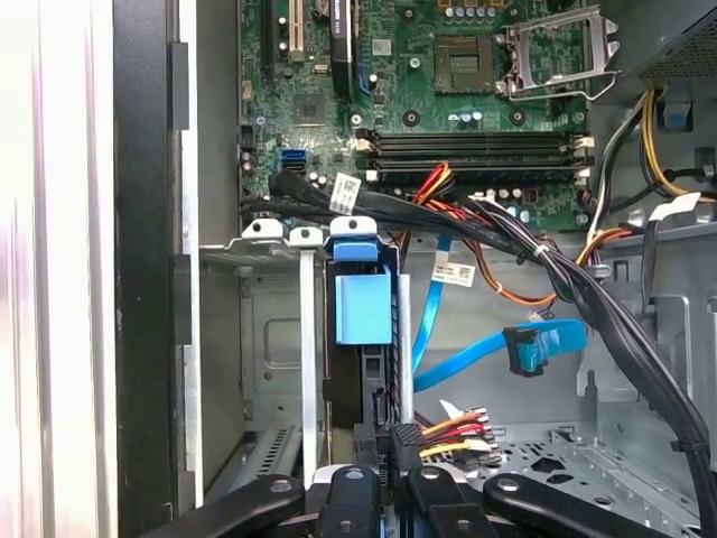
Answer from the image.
camera-to-spot at (134, 121) distance (millimetres)	152
depth at the spot at (290, 203) (millimetres)	257
the spot at (400, 385) camera distance (millimetres)	178
direct distance the spot at (210, 350)–the spot at (427, 244) (millimetres)	164
the spot at (678, 239) vs the spot at (570, 164) farther	spot at (570, 164)
camera range to the spot at (210, 350) (millimetres)	245
the spot at (427, 244) distance from viewpoint (millimetres)	319
